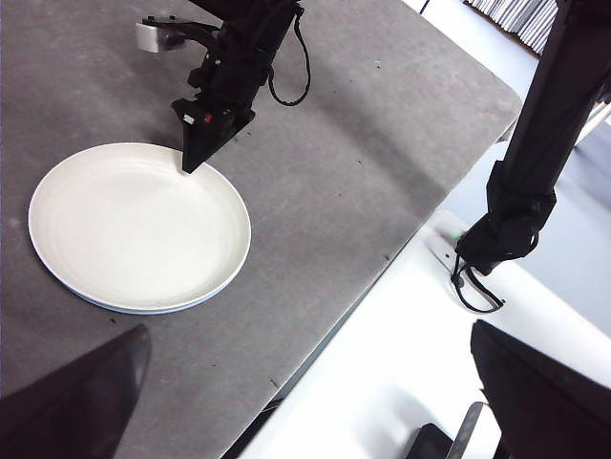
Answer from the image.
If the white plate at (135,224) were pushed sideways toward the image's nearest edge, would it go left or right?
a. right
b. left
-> b
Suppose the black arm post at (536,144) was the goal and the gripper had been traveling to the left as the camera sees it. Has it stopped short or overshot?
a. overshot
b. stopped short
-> a
